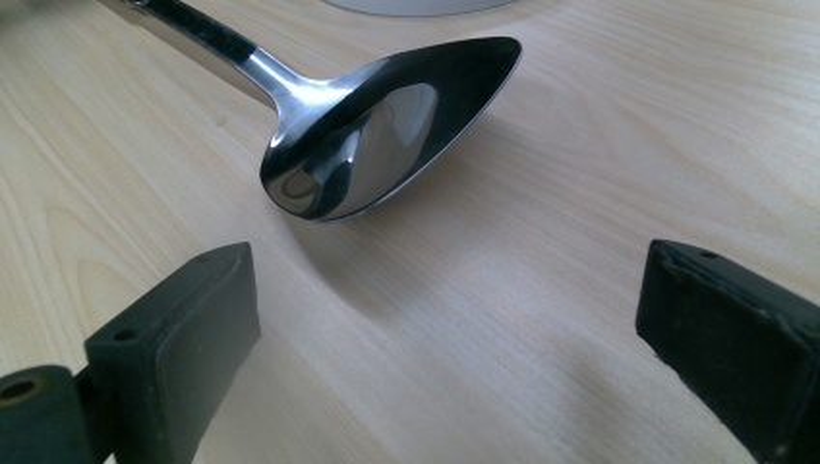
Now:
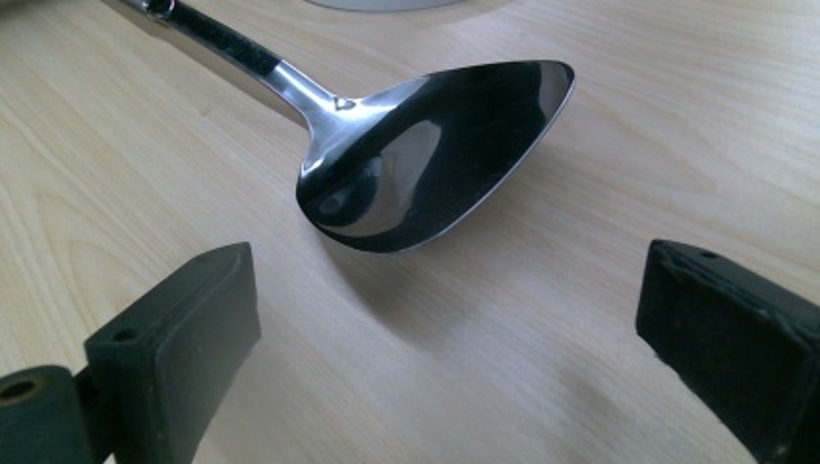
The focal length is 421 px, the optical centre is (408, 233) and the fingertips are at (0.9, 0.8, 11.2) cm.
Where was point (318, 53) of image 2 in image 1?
[324, 52]
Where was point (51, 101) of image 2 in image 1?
[63, 106]
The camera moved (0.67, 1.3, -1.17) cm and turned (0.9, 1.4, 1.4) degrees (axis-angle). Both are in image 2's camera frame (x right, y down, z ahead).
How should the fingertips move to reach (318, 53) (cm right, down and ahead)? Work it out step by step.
Same point in image 1: (324, 52)
Lens distortion: small
With the camera's turn undone = (324, 52) rotated by (-0.9, -1.4, -1.4) degrees = (310, 61)
Disparity in x = 310 - 318 = -8 px, too small to triangulate
Depth by eye: about 21.7 cm
Right of the camera = (x - centre x) * depth / focal length = (318 - 408) * 21.7 / 421 = -4.6 cm
Down from the camera = (y - centre y) * depth / focal length = (53 - 233) * 21.7 / 421 = -9.3 cm
From the fingertips = (right, down, depth) - fingertips = (-4.6, -9.3, 21.7) - (0.9, 0.8, 11.2) = (-5.5, -10.1, 10.5) cm
Would closing now pinch that exact spot? no
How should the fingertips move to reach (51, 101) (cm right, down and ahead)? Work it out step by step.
Same point in image 1: (63, 106)
Lens distortion: small
With the camera's turn undone = (63, 106) rotated by (-0.9, -1.4, -1.4) degrees = (44, 119)
Disparity in y = 119 - 101 = 18 px
Pixels from centre = 119 - 233 = -114 px
Depth = (focal length * move down - pixels from centre * move ahead) / disparity = (421 * 1.3 - (-114) * (-1.17)) / 18 = (547.3 - 133.38) / 18 = 413.92 / 18 = 23.0 cm
Right of the camera: about -19.7 cm
Down from the camera: about -7.3 cm
From the fingertips = (right, down, depth) - fingertips = (-19.7, -7.3, 23.0) - (0.9, 0.8, 11.2) = (-20.6, -8.1, 11.8) cm
Would closing now pinch that exact spot? no
